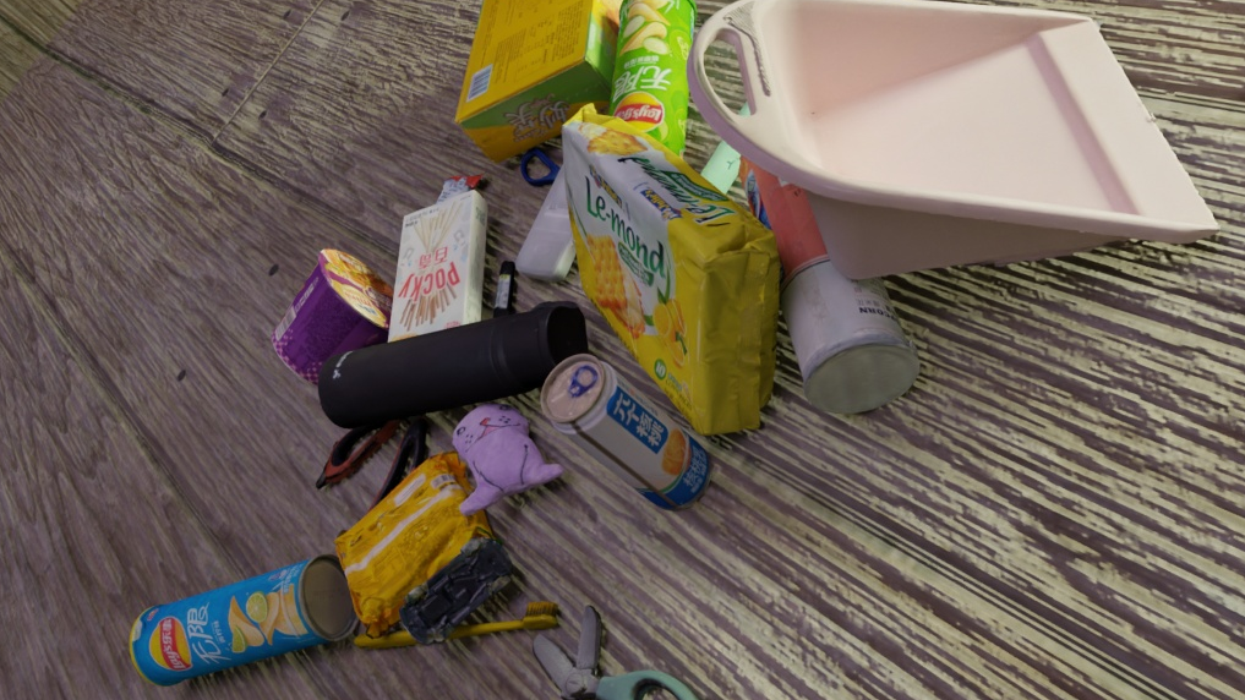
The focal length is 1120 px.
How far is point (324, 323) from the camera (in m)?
1.022
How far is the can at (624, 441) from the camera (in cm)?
74.6
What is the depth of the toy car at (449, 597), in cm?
81.8
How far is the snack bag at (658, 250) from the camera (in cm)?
80.6
